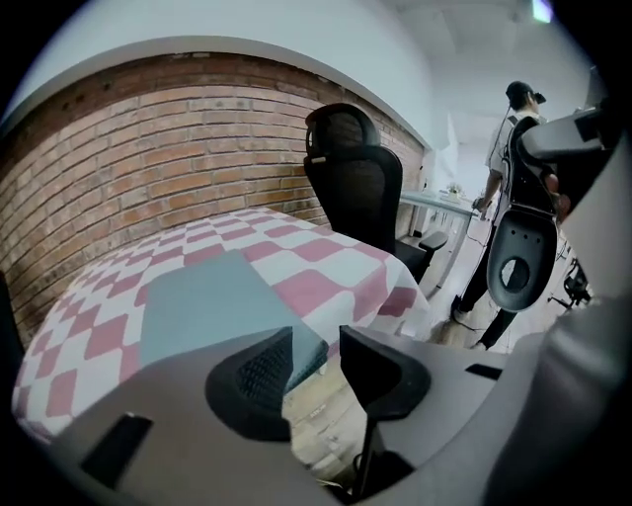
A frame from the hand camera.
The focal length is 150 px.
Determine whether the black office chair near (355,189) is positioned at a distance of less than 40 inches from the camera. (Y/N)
Y

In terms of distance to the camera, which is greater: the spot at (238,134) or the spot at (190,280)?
the spot at (238,134)

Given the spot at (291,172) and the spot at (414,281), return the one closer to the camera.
the spot at (414,281)

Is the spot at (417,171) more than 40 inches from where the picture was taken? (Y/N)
Y

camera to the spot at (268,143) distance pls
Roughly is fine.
about 21 inches

